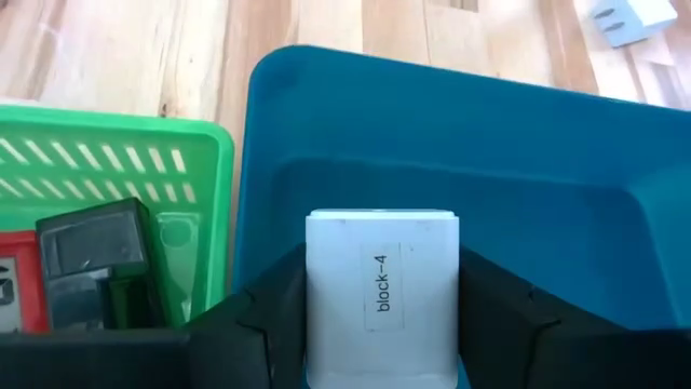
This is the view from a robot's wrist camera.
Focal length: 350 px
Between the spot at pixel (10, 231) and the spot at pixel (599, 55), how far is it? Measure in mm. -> about 367 mm
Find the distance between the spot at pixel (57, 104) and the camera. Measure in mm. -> about 160 mm
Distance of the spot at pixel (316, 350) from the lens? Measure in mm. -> about 85 mm
